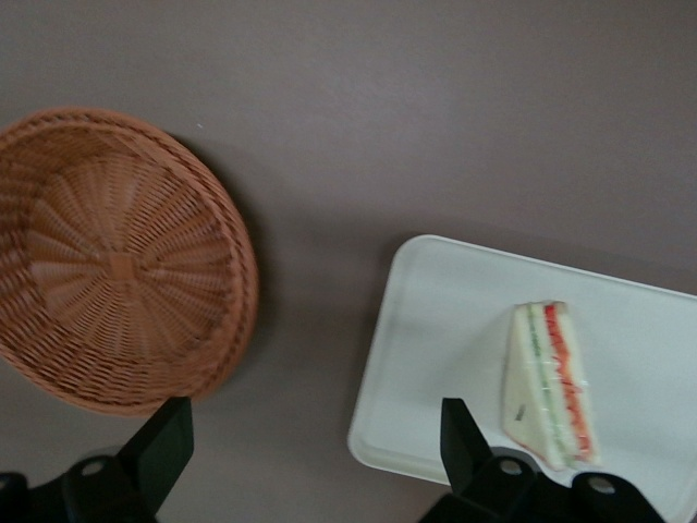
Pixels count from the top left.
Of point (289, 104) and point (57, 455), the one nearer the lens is point (289, 104).
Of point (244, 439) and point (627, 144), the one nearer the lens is point (627, 144).
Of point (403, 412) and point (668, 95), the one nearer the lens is point (668, 95).
